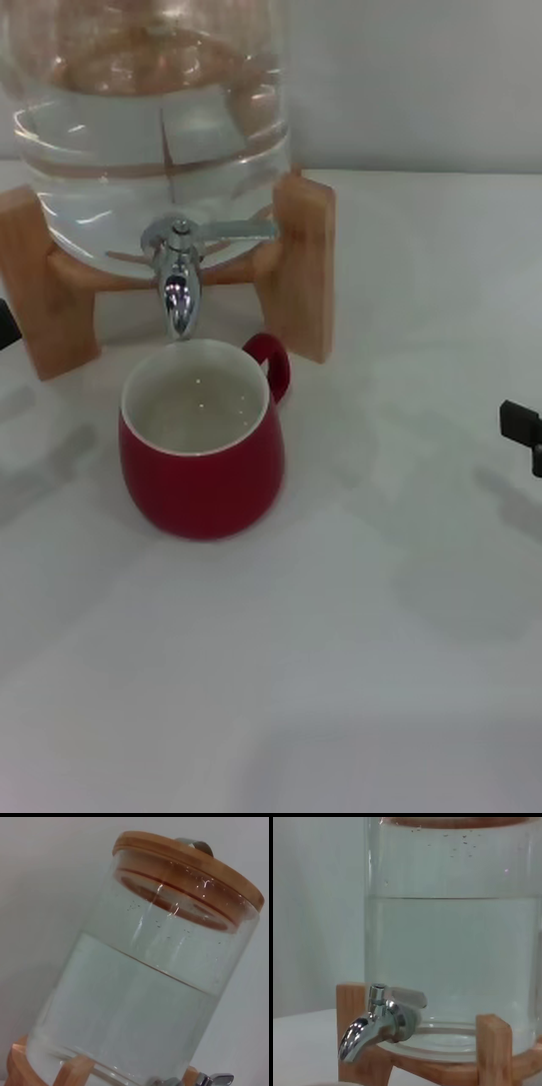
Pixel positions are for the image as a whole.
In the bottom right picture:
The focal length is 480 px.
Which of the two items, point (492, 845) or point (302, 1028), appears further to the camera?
point (302, 1028)

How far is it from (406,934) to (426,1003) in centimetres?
5.7

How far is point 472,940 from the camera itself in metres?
0.37

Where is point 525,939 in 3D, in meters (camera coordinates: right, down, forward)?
(0.092, -0.010, 0.375)

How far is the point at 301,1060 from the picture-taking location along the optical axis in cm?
69.2

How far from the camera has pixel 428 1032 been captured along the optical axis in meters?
0.39

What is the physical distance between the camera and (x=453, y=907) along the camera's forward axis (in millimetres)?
365

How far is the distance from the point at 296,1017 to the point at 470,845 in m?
0.63

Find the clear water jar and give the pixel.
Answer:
(456,926)

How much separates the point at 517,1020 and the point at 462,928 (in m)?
0.09

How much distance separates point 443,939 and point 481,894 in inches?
1.73

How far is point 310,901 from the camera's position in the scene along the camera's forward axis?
973 mm

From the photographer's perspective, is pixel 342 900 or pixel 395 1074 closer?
pixel 395 1074

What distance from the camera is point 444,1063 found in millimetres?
383

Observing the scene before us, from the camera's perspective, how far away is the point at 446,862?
1.184ft

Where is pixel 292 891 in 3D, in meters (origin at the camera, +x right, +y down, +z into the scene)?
(-0.244, -0.128, 1.022)

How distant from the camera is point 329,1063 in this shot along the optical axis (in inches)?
26.92

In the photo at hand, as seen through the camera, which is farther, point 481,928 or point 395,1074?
point 395,1074
